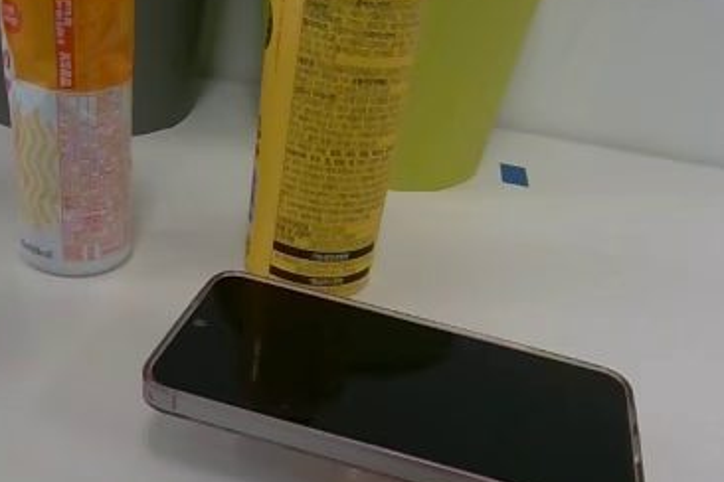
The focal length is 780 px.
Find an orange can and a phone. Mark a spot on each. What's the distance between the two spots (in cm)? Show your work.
Orange can: pixel (66, 30), depth ≈ 29.4 cm
Phone: pixel (523, 431), depth ≈ 25.4 cm
Difference in the image plane ≈ 22.1 cm
Depth difference = 29.4 - 25.4 = 4.0 cm
Distance = √(difference in the image plane² + depth difference²) = √(22.1² + 4.0²) = 22.5 cm
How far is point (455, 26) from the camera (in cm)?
43.8
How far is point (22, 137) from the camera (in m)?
0.322
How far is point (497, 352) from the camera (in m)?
0.289
